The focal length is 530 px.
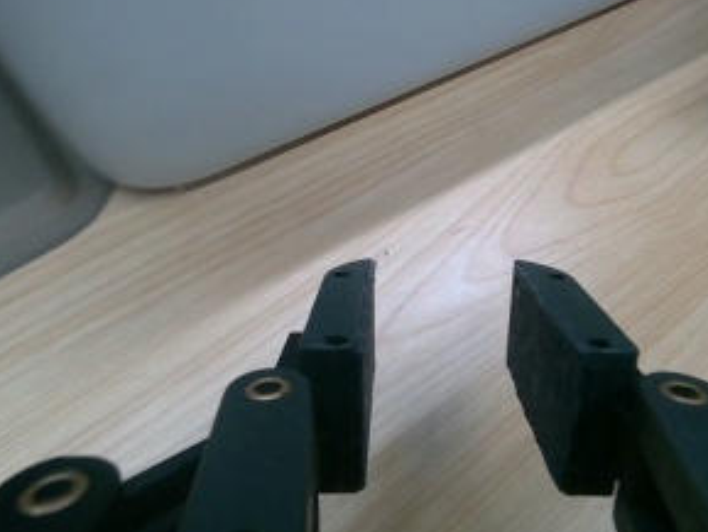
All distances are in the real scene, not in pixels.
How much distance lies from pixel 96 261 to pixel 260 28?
8.1 centimetres

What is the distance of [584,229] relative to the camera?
0.156 meters

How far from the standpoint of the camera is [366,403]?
80mm

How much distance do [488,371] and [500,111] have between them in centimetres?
10.2

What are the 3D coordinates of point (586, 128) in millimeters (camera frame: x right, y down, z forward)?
(82, -48, 181)

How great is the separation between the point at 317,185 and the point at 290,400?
113 mm

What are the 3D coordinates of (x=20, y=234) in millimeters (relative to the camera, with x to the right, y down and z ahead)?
(-99, -9, 166)

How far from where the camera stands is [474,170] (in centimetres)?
17.3

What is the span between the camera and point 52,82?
5.49 inches

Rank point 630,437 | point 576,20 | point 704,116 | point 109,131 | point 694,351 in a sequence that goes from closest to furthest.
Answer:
point 630,437
point 694,351
point 109,131
point 704,116
point 576,20

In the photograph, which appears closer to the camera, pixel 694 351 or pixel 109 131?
pixel 694 351

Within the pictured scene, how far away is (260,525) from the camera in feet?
0.164

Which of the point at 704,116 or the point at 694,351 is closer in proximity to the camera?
the point at 694,351

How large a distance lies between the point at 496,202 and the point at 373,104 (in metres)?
0.057

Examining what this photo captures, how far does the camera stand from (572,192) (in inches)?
6.48

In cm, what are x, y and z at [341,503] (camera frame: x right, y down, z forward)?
(-0.3, 5.2, 11.6)

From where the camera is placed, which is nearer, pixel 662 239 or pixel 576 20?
pixel 662 239

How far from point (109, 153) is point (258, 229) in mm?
47

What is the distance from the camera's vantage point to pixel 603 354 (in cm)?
6.7

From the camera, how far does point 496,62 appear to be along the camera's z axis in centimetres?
20.7

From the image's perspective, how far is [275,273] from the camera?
0.153m

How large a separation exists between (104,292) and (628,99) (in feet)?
0.616

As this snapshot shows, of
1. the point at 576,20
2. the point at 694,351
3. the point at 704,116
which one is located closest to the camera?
the point at 694,351
